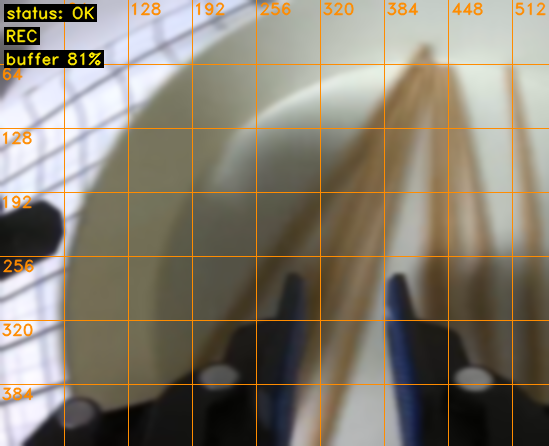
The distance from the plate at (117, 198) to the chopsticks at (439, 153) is 0.16 m.
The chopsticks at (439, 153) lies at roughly 0.21 m from the camera.
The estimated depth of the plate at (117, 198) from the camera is 0.21 m.
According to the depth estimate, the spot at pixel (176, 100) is 0.23 m from the camera.
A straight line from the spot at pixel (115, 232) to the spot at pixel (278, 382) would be 0.15 m long.
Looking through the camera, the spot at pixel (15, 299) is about 0.30 m away.
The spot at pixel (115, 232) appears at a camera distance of 0.21 m.
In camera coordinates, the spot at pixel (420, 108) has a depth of 0.23 m.
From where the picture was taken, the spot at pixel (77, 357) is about 0.17 m away.
